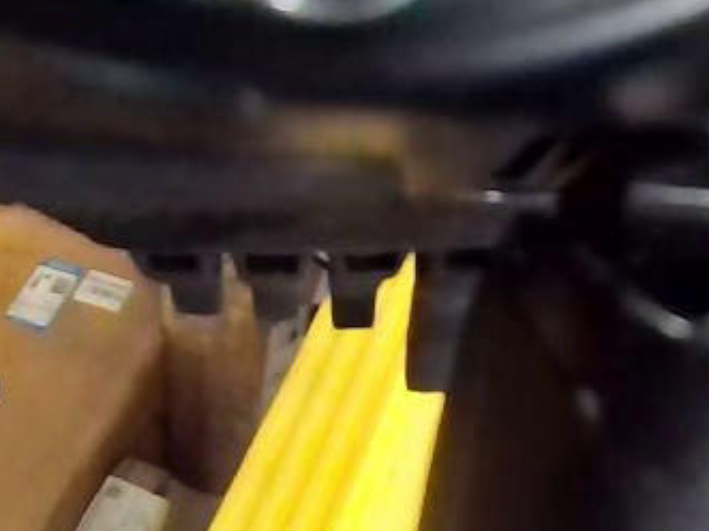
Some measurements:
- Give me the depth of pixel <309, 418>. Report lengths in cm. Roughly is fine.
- Around 22 cm
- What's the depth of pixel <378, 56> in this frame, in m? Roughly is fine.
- Around 0.05 m
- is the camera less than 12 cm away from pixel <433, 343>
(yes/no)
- Yes
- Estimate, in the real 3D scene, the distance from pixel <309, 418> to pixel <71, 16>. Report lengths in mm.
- Around 194 mm
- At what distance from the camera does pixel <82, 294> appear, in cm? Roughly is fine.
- Around 46 cm
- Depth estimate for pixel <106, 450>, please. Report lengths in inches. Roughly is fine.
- Around 15 in
